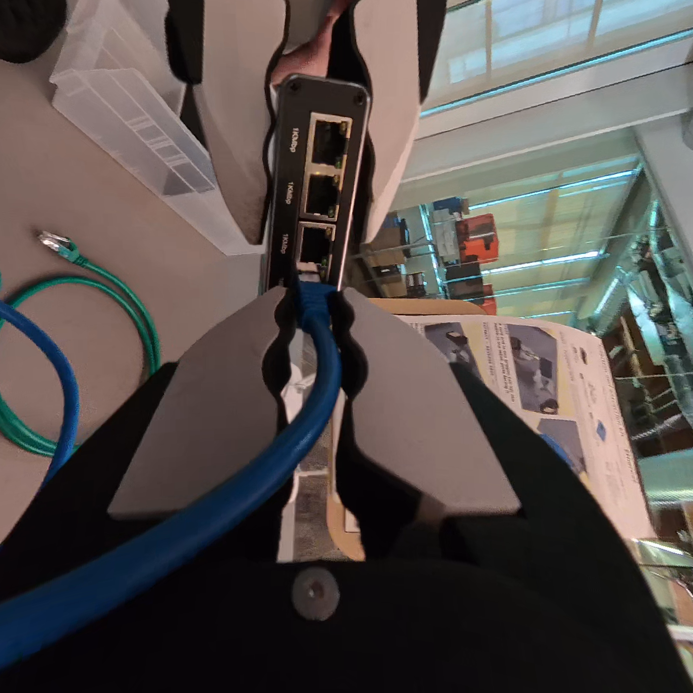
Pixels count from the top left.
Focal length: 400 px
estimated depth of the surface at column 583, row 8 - 2591 mm
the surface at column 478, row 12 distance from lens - 2562 mm
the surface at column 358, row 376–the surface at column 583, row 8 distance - 3716 mm
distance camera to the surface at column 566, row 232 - 4941 mm
